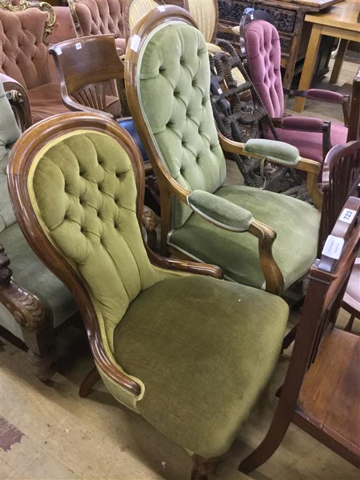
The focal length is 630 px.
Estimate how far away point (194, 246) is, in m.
1.95
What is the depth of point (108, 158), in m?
1.61
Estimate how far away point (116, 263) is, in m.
1.65
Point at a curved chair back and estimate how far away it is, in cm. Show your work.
Position in the image: (87, 220)
Opposite edges: (61, 115), (129, 401)
Size in pixels = √((129 − 61)² + (401 − 115)²) = 294 px
Actual size ≈ 72.8 cm
Depth = focal length × actual size / size in pixels = 630 × 72.8 / 294 = 156.0 cm
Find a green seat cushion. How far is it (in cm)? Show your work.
Position in the image: (200, 356)
Opposite edges: (183, 446), (216, 280)
Size in pixels = √((216 − 183)² + (446 − 280)²) = 169 px
Actual size ≈ 41.7 cm
Depth = focal length × actual size / size in pixels = 630 × 41.7 / 169 = 155.4 cm
